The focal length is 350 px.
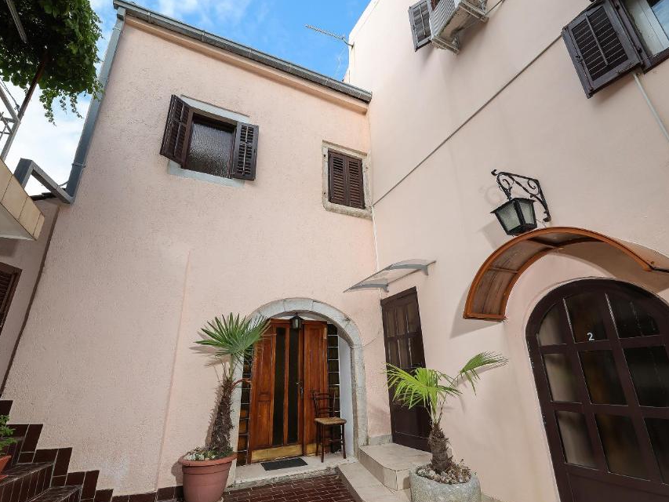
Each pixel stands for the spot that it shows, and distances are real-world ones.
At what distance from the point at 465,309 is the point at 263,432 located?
491 centimetres

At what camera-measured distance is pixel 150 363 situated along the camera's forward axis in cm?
483

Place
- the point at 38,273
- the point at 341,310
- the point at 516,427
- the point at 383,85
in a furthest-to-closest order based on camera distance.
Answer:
1. the point at 383,85
2. the point at 341,310
3. the point at 38,273
4. the point at 516,427

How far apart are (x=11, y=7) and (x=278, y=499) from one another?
19.6 ft

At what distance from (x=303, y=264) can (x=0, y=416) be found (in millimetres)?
4157

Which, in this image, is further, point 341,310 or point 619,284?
point 341,310

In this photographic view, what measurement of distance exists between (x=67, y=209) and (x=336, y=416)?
5.86 m

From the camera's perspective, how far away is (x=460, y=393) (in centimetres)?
444

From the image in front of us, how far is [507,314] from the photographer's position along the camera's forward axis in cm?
404

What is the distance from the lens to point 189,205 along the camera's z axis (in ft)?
19.1

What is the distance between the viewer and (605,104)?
3392 mm

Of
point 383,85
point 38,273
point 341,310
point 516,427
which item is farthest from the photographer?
point 383,85

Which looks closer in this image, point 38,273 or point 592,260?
point 592,260

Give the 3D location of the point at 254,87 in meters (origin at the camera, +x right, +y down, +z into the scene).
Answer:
(-1.64, -3.38, 7.30)

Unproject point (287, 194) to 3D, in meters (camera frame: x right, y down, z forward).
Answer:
(-0.88, -1.07, 6.69)

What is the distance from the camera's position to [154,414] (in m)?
4.66

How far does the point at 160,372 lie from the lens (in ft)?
15.9

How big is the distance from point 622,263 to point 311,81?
6.87m

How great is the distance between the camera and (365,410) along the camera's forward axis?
5.80 m

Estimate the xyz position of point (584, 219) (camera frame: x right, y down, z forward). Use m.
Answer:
(2.51, -0.32, 3.42)

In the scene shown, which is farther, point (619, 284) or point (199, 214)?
point (199, 214)

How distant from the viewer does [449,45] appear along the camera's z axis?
5448 mm

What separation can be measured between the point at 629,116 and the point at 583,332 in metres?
2.09
